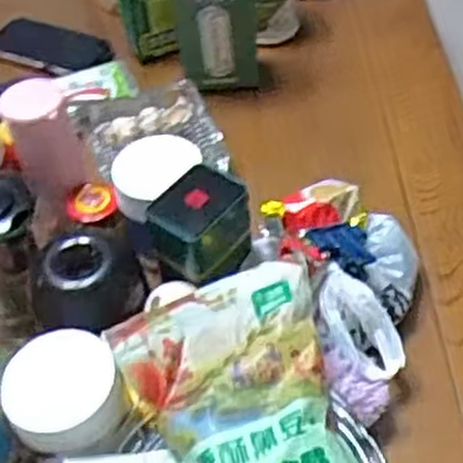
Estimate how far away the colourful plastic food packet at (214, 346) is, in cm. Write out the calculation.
Opposite edges: (124, 387), (318, 332)
Physical size ≈ 17.1 cm
Size in the image = √((318 - 124)² + (387 - 332)²) = 202 px
Focal length ≈ 780 px
Depth = focal length × physical size / size in the image = 780 × 17.1 / 202 = 66.0 cm
